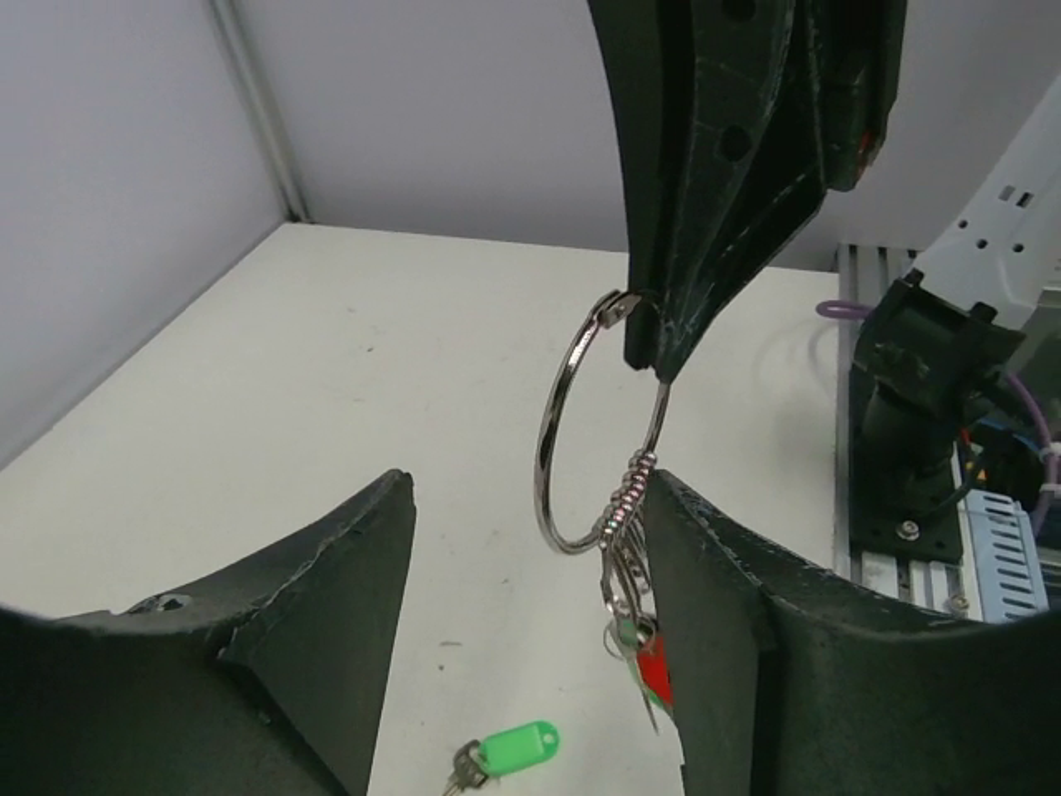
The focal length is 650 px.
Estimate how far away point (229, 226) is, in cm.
83.2
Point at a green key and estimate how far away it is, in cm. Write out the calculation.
Pixel: (514, 750)
Opposite edges: (481, 760), (557, 736)
Size in pixels = √((557 − 481)² + (760 − 736)²) = 80 px
Real size ≈ 4.6 cm
Distance = focal length × real size / size in pixels = 650 × 4.6 / 80 = 37.4 cm
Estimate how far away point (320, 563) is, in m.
0.090
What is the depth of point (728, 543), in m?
0.099
